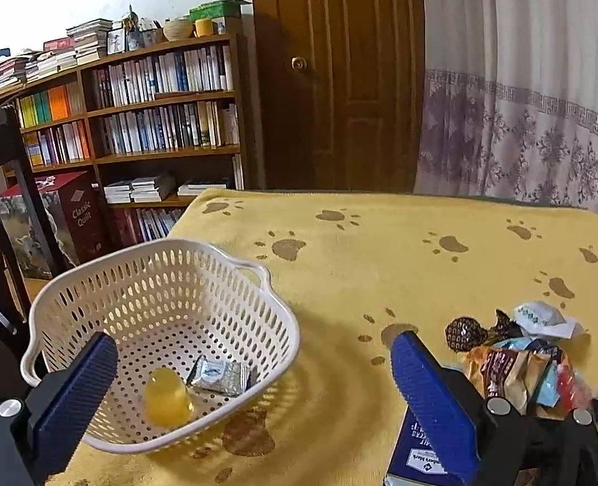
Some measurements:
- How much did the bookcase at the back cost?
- The photo can't tell us that.
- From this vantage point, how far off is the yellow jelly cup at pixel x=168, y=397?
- 19.6 centimetres
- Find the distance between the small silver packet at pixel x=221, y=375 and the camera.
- 23.3 centimetres
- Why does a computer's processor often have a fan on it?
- The fan helps carry heat away so that the processor doesn't overheat.
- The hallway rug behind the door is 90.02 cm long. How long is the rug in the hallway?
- The hallway rug is given as 90.02 cm long.
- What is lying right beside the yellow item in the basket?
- A small, shiny silver packet is lying next to it.
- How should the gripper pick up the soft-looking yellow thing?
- Close the fingers slowly and squeeze only lightly around its sides, so it doesn't get crushed or burst.
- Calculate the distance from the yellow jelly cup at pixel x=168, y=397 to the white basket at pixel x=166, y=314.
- 10.3 centimetres
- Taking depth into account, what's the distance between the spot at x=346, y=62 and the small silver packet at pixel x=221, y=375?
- 158.7 centimetres
